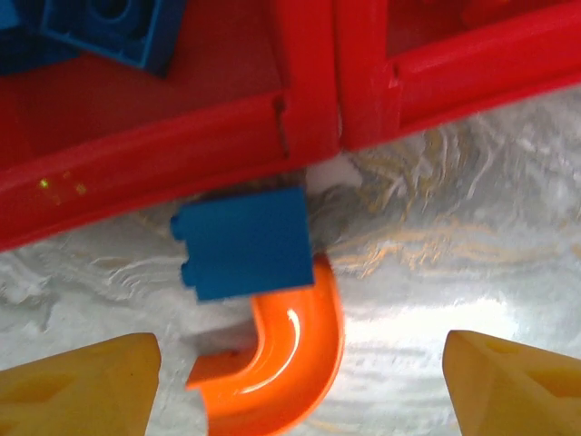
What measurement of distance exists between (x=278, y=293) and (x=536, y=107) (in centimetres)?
12.2

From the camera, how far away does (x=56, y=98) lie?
5.05 inches

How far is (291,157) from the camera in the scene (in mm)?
101

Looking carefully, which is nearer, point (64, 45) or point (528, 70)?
point (528, 70)

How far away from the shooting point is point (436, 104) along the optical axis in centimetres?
9.7

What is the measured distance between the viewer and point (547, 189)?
5.56 inches

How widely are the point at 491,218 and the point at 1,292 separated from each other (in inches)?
7.91

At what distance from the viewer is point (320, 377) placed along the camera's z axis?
0.451 ft

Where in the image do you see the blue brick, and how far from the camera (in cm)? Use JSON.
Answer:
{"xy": [243, 241], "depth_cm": 10.9}

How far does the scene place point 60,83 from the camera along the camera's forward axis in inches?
5.02

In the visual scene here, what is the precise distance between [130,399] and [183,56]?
0.110 metres

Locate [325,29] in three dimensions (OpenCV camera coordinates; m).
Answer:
(0.006, -0.037, 0.069)

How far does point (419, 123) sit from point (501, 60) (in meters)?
0.025

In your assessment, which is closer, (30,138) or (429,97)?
(429,97)

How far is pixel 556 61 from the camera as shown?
3.73 inches

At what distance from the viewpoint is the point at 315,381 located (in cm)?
13.8

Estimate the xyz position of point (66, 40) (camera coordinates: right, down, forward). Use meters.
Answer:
(-0.068, -0.053, 0.105)

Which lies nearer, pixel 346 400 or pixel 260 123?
pixel 260 123
